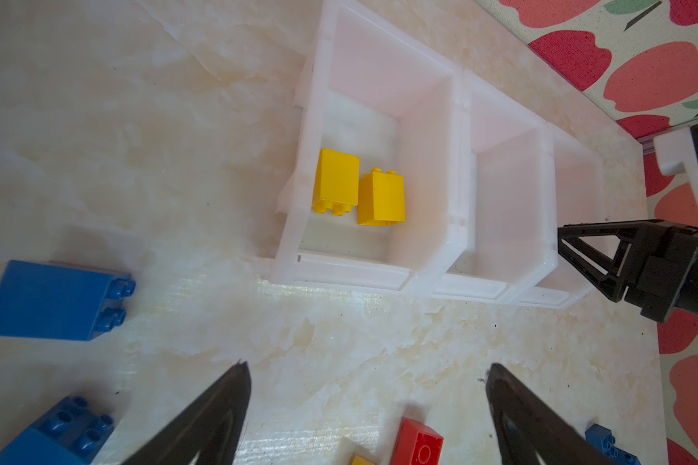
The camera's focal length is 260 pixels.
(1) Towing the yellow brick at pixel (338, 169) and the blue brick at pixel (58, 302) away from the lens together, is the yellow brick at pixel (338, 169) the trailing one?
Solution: no
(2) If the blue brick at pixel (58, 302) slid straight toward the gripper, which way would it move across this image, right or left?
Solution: right
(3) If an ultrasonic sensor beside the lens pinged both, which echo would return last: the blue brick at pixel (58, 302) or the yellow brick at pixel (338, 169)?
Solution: the yellow brick
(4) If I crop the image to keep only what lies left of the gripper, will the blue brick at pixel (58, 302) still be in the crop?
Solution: yes
